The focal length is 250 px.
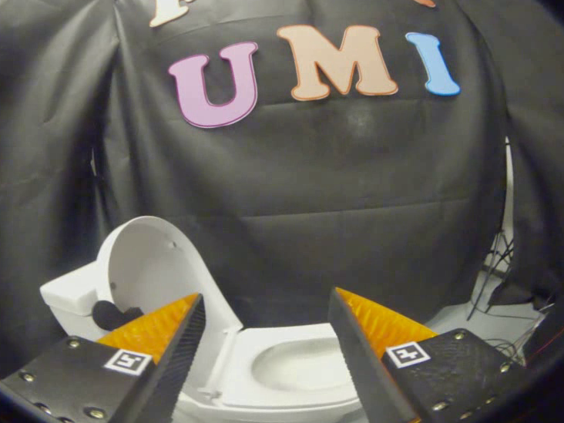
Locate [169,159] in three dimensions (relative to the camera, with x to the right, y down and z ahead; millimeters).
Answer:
(-375, -196, 767)

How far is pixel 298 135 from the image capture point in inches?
28.74

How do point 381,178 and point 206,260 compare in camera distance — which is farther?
point 206,260

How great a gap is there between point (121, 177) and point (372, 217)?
32.06 inches

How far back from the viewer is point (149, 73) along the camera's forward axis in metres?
0.692

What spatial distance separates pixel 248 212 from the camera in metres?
0.789

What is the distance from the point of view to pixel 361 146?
0.725m

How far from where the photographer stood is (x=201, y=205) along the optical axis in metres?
0.794

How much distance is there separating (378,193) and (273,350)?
0.590 meters

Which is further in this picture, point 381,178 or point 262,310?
point 262,310

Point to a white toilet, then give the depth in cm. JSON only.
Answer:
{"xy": [290, 375], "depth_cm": 43.9}

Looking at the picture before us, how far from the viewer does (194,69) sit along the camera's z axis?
2.250 feet

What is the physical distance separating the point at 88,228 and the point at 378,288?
0.987m

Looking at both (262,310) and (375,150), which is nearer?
(375,150)

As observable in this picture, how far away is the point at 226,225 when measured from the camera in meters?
0.804

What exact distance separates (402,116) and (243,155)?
1.753ft

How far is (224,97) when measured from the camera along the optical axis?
715 mm

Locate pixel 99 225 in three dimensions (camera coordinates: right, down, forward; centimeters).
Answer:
(-56.8, 5.8, 64.4)
